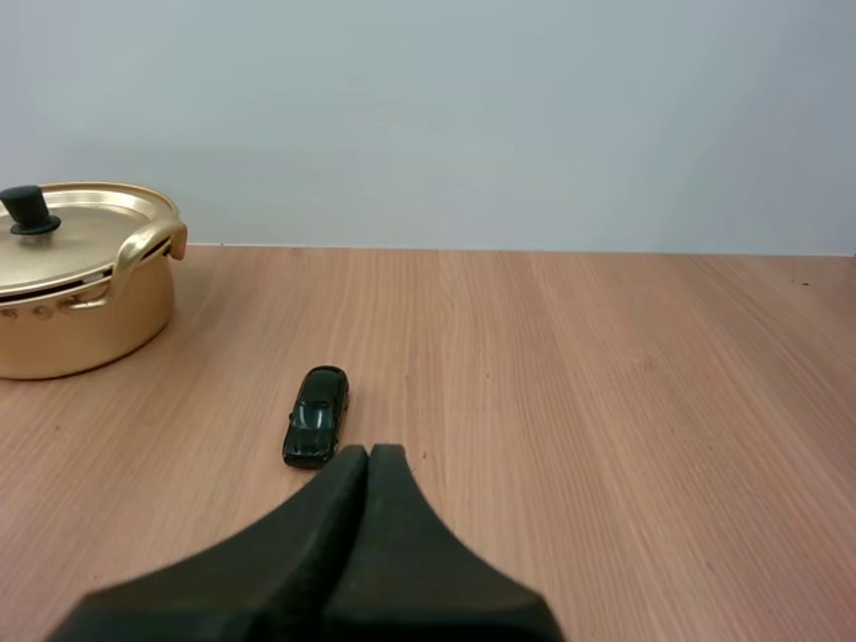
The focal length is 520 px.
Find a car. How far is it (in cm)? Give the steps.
Location: (317, 416)
Opposite edges: (291, 411), (341, 423)
Size in pixels = sqrt((341 - 291)**2 + (423 - 411)**2) = 51 px
True size ~ 2.8 cm
Depth = focal length * true size / size in pixels = 520 * 2.8 / 51 = 28.5 cm
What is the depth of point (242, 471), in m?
0.269
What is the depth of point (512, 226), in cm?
47.2
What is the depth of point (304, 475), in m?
0.268
